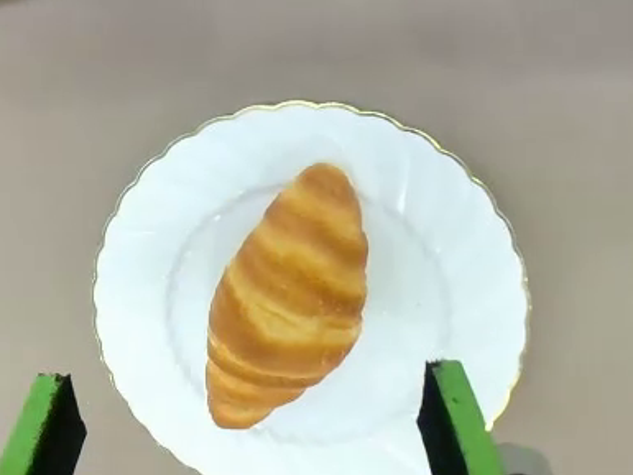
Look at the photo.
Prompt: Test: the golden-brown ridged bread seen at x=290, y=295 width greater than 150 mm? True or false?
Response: False

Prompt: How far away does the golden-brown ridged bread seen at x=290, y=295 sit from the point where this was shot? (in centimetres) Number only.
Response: 25.0

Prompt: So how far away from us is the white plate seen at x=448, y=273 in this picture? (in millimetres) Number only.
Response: 266

